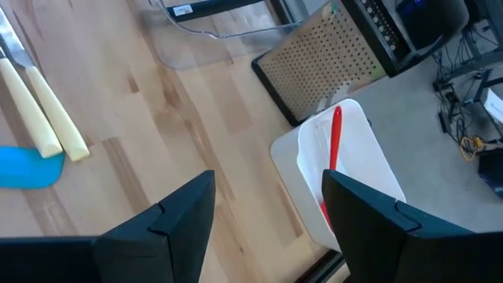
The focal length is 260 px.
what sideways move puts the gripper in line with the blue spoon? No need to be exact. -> left 228 mm
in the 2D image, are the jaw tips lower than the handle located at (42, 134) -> yes
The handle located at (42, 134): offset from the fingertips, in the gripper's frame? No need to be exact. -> left 221 mm, then down 29 mm, then forward 145 mm
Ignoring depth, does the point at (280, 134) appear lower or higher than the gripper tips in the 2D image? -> higher
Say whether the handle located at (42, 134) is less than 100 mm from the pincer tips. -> no
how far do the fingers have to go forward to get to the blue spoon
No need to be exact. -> 126 mm
